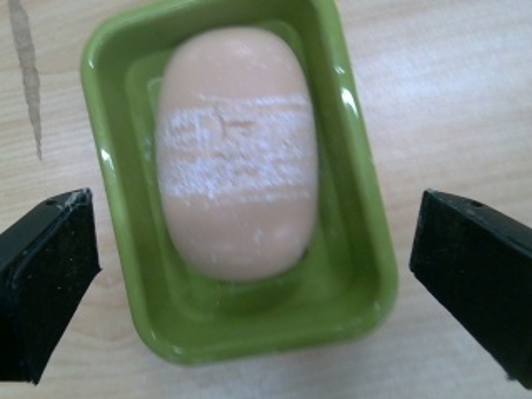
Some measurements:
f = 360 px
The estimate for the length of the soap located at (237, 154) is 8.8 centimeters.
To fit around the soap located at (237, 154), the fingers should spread 5.4 centimeters.
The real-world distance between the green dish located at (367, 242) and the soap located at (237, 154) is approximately 5.3 centimeters.
